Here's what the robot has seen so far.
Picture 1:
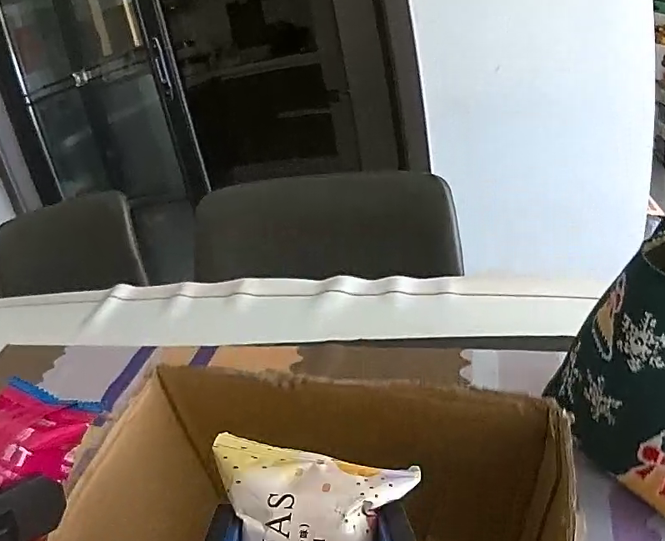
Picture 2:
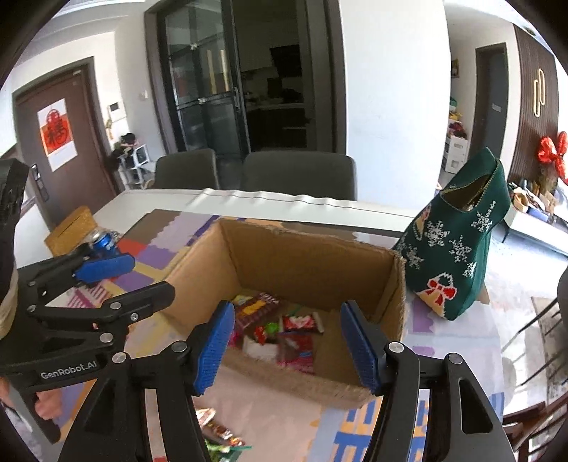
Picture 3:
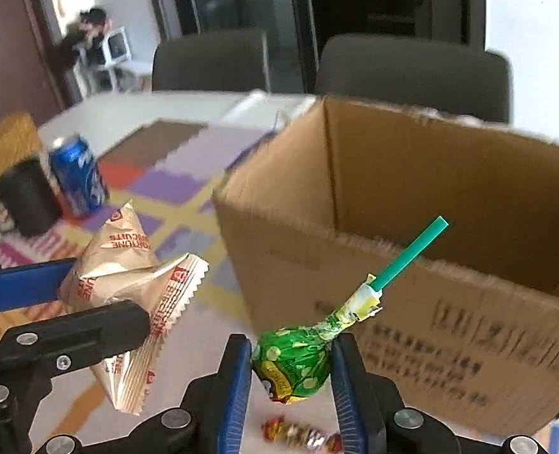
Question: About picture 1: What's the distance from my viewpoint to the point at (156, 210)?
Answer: 178.3 cm

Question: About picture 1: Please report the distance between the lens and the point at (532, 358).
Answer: 47.5 cm

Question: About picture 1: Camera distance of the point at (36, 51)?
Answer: 153.2 cm

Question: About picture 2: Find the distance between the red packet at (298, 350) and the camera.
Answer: 27.7 cm

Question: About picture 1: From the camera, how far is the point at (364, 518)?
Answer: 10.2 cm

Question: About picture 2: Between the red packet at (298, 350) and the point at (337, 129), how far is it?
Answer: 120.4 cm

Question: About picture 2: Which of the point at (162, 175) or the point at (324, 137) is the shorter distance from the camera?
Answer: the point at (162, 175)

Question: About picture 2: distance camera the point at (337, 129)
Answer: 112.0 cm

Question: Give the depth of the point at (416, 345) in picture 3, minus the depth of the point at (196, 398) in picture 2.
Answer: -3.8 cm

